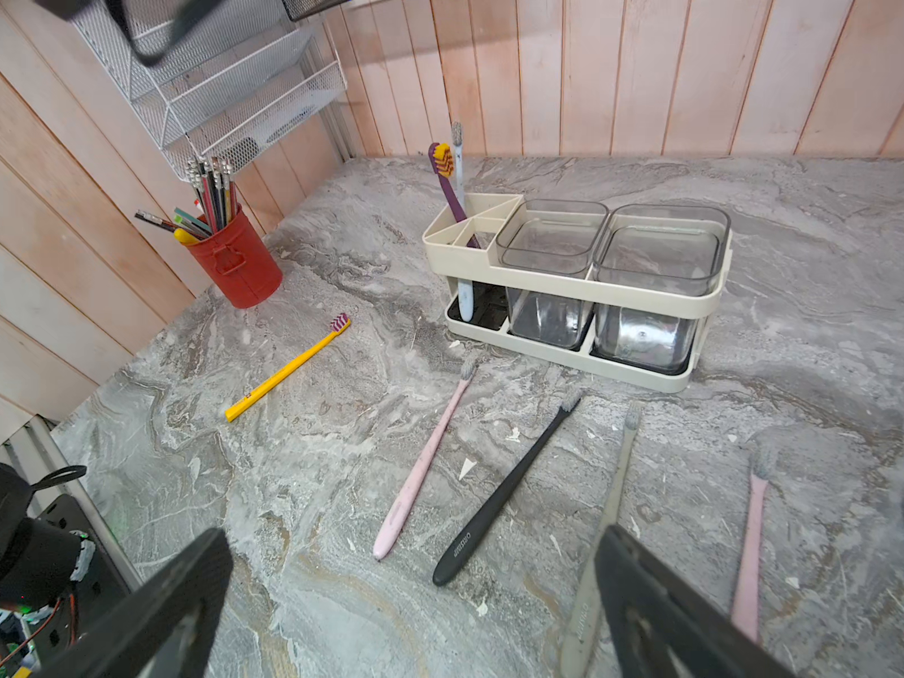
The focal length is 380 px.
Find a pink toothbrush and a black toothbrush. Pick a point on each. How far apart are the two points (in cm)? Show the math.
Pink toothbrush: at (424, 464), depth ≈ 33.7 cm
Black toothbrush: at (511, 487), depth ≈ 30.1 cm
Offset across the image ≈ 6.9 cm
Depth offset = 33.7 − 30.1 = 3.6 cm
Total distance = √(offset across the image² + depth offset²) = √(6.9² + 3.6²) = 7.8 cm
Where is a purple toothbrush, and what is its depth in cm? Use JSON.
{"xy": [449, 188], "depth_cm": 34.0}
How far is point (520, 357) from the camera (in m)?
0.386
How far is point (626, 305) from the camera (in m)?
0.278
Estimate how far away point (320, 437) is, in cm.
39.7
